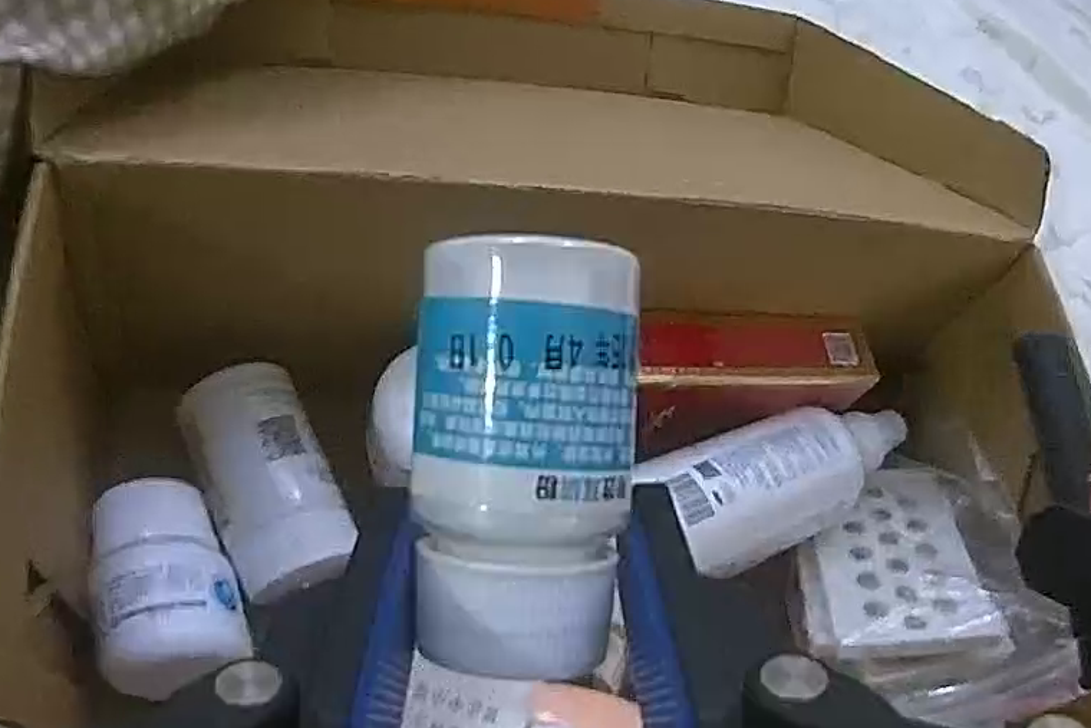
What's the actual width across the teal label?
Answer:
28 millimeters
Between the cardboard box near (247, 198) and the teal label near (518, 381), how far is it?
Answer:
106 millimeters
